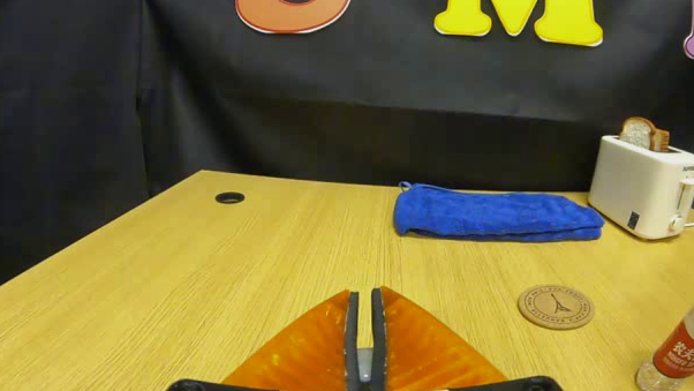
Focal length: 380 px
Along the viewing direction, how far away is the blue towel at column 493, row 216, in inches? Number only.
21.1
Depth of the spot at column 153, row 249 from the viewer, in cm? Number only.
44.5
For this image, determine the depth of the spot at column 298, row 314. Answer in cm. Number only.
36.1
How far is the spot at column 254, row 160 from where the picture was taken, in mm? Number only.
790
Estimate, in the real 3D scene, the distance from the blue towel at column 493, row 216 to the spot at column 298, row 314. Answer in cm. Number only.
34.0
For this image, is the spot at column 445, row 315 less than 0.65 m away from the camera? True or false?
true
